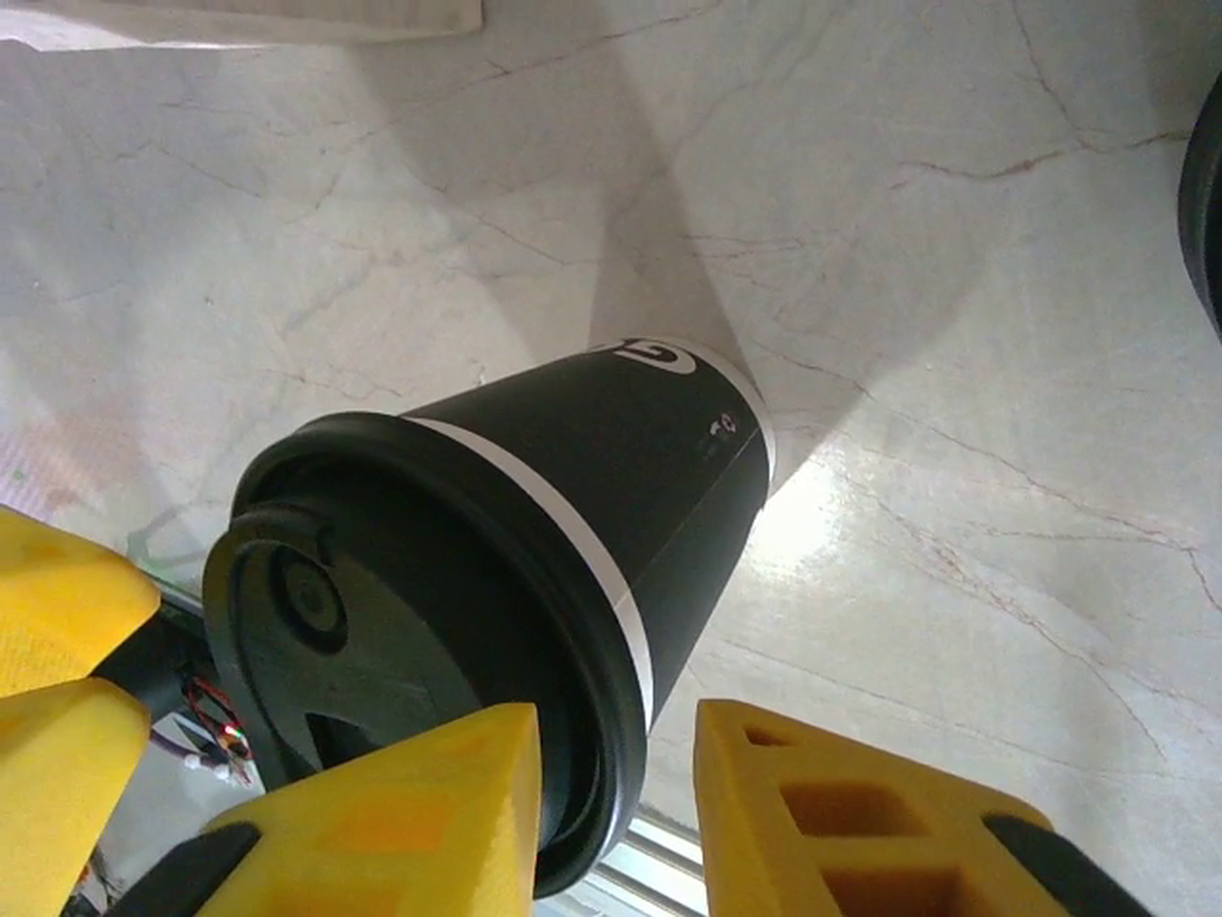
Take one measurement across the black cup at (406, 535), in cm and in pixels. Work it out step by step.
Actual size ≈ 7.9 cm
Endpoints: (248, 468), (688, 654)
Apparent size = √((688 - 248)² + (654 - 468)²) = 478 px
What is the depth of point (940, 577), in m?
0.191
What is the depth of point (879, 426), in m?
0.183
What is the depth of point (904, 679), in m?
0.209
